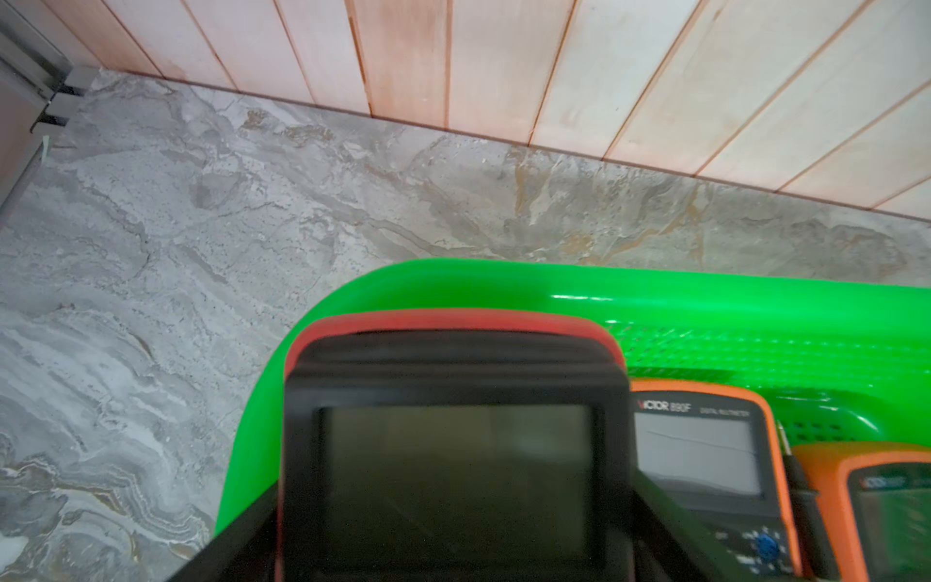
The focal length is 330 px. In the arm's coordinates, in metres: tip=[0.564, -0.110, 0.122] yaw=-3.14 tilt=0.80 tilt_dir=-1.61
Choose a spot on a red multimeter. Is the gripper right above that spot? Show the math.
Red multimeter: pixel (452, 353)
Going straight down, the gripper lands at: (449, 449)
Gap right in the image ≈ -0.003 m
Gap up in the image ≈ 0.029 m
Image right, in the arm's axes = (cos(yaw), sin(yaw)) = (cos(-3.14), sin(-3.14)) = (-1.000, -0.002)
Image up, in the arm's axes = (-sin(yaw), cos(yaw)) = (0.002, -1.000)
Move = gap right * image right + gap up * image up = -0.003 * (-1.000, -0.002) + 0.029 * (0.002, -1.000) = (0.003, -0.029) m
New position = tip + move = (0.564, -0.110) + (0.003, -0.029) = (0.567, -0.139) m
Length of the move = sqrt(0.003^2 + (-0.029)^2) = 0.029 m
Lined up (within 0.02 m)? 0.029 >= 0.02, so no
